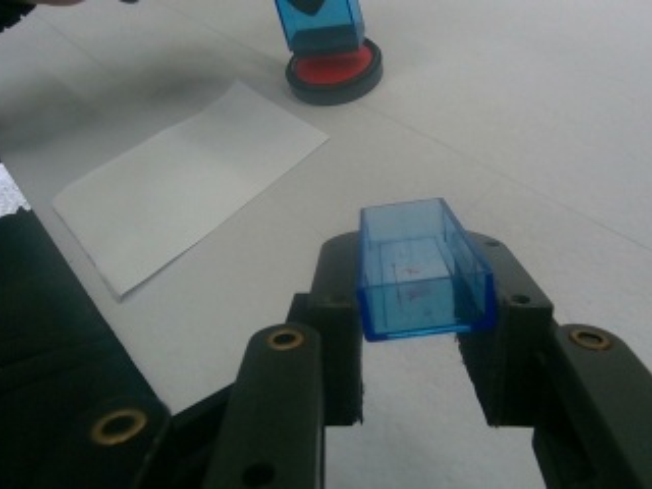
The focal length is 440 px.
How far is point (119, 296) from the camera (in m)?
0.23
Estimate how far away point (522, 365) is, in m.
0.08
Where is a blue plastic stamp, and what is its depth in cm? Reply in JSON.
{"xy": [426, 290], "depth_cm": 8.2}
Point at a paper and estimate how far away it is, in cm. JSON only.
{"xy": [137, 210], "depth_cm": 27.0}
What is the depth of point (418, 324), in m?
0.08
